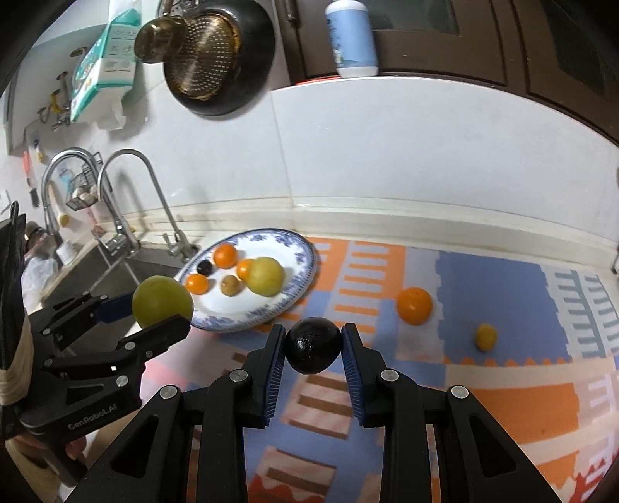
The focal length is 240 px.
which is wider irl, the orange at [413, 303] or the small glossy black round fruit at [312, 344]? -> the orange
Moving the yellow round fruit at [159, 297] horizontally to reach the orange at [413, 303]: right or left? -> right
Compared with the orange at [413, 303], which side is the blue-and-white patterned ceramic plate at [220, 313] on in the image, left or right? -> left
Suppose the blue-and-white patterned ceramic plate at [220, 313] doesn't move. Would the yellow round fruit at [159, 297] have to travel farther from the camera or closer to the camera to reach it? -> farther
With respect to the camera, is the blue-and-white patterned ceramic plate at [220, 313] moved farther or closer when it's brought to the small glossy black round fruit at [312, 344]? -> closer
